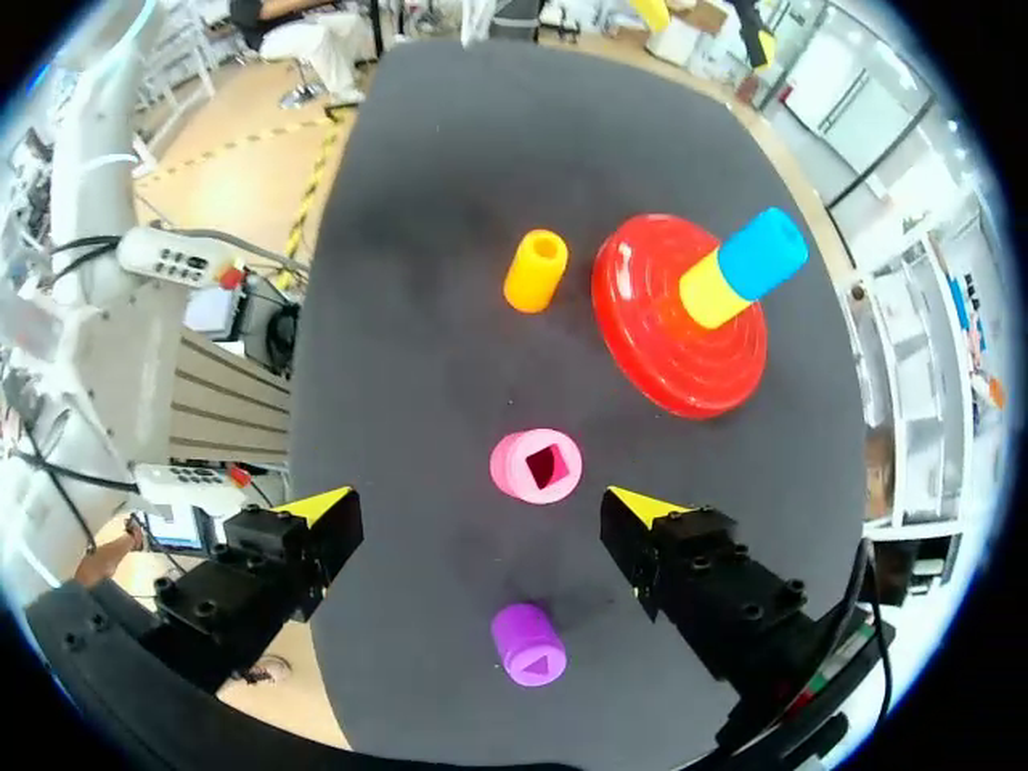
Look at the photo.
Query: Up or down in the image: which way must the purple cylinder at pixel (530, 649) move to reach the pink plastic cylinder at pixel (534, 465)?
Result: up
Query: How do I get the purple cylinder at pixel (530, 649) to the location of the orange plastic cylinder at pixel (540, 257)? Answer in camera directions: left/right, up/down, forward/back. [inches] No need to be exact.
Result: right by 0 inches / up by 8 inches / forward by 2 inches
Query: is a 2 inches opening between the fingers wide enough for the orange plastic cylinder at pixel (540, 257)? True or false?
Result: true
